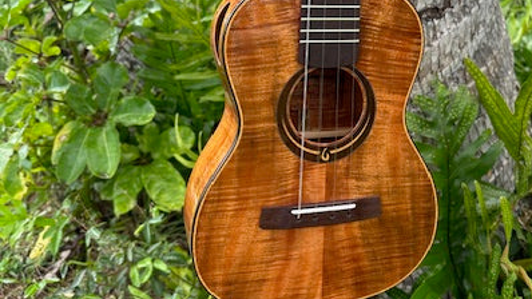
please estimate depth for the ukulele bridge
About 0.768 meters
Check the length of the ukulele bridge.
About 0.109 meters
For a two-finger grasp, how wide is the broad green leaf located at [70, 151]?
About 0.041 meters
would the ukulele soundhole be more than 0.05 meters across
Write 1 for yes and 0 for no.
1
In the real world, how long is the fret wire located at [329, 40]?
About 0.049 meters
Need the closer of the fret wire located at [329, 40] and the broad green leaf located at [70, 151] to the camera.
The fret wire
